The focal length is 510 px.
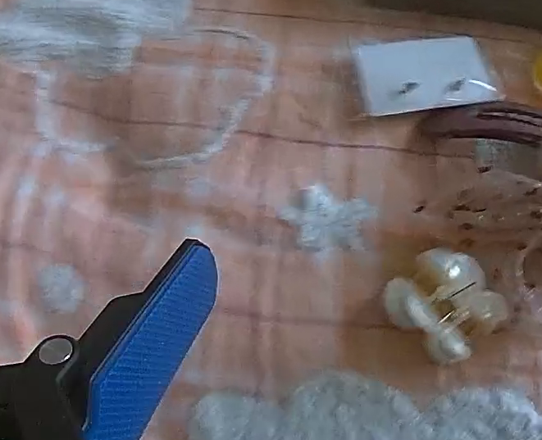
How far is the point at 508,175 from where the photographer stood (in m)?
0.189

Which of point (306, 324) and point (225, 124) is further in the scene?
point (225, 124)

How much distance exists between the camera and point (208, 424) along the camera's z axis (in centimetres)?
19.8

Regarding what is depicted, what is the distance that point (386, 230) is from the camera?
0.700ft

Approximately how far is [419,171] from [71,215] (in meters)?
0.165

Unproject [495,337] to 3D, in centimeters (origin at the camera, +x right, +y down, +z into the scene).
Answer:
(9.0, 5.3, 19.4)

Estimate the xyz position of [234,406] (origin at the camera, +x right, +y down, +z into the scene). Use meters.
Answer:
(-0.019, 0.077, 0.199)

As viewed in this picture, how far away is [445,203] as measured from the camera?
197 millimetres

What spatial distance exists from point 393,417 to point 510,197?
103 millimetres

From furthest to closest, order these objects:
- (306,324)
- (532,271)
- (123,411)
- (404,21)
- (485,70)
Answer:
(404,21) → (485,70) → (306,324) → (532,271) → (123,411)

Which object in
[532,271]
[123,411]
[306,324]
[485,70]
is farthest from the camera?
[485,70]

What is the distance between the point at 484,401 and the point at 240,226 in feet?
0.412

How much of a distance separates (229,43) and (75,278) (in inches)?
5.58

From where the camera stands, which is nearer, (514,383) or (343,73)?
(514,383)

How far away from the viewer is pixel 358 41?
0.823 feet

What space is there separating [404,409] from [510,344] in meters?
0.052

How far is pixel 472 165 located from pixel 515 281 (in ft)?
0.216

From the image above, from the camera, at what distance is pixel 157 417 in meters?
0.201

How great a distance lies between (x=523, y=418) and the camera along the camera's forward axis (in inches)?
7.28

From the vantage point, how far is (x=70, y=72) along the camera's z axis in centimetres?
25.9

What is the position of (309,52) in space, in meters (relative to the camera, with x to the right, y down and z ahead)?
(0.018, -0.085, 0.250)

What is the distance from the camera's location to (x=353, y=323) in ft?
0.663

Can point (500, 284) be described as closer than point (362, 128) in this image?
Yes
